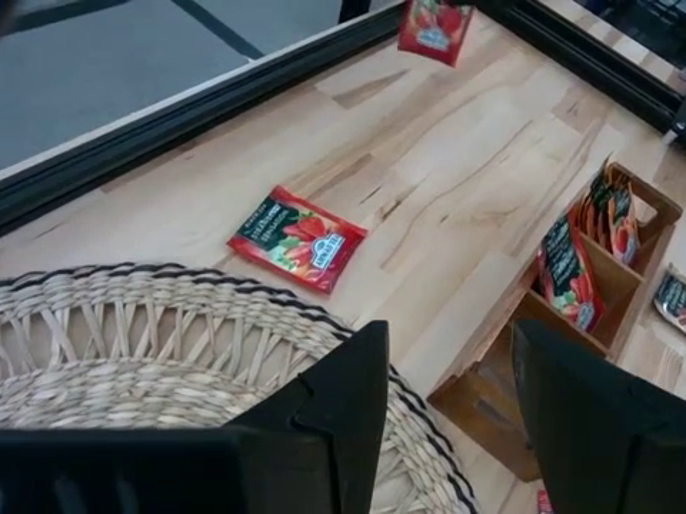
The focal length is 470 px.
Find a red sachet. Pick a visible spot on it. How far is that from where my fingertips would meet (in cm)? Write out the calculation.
Where the fingertips would meet: at (454, 342), depth ≈ 11.0 cm
Red sachet: at (292, 237), depth ≈ 32.0 cm
Ahead = object depth - fingertip depth = 32.0 - 11.0 = 21.0 cm
Right of the fingertips ≈ -9.2 cm
Down from the fingertips ≈ -3.5 cm
Distance = √(ahead² + right² + down²) = √(21.0² + (-9.2)² + (-3.5)²) = 23.2 cm
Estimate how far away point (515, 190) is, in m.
0.421
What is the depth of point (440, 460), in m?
0.265
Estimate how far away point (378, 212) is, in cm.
36.0
